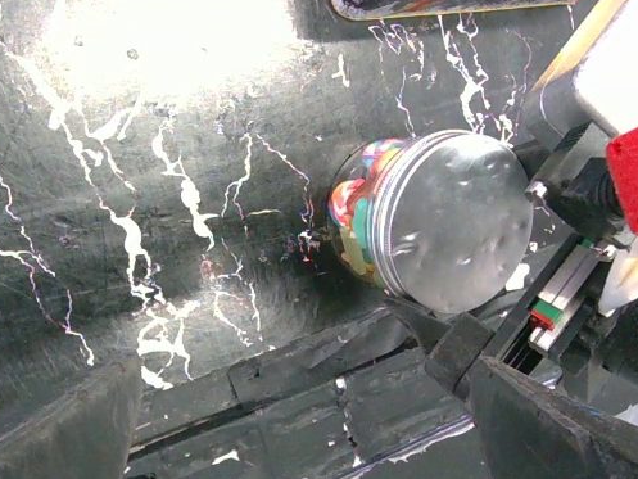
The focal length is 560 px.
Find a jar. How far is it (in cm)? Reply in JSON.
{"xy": [429, 208], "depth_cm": 24.3}
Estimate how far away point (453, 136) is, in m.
0.241
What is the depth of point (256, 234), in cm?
28.5
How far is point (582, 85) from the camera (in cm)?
10.6
